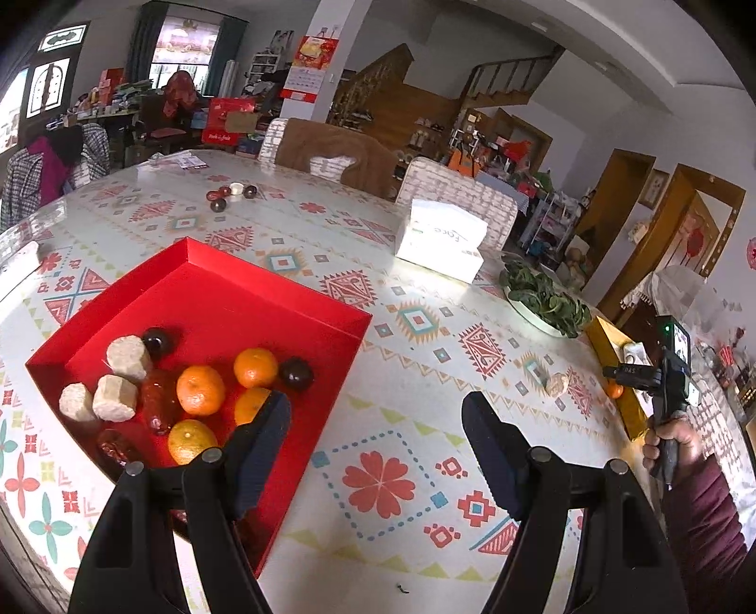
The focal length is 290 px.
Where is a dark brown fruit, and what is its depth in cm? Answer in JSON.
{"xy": [295, 371], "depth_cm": 21.0}
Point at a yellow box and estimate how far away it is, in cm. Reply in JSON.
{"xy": [607, 339], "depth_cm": 44.5}
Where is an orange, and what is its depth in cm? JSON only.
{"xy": [201, 391], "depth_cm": 16.1}
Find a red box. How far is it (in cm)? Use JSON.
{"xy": [213, 133], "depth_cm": 196.4}
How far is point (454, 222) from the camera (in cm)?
44.3
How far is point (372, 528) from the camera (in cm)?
15.8
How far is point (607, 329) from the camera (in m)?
0.517
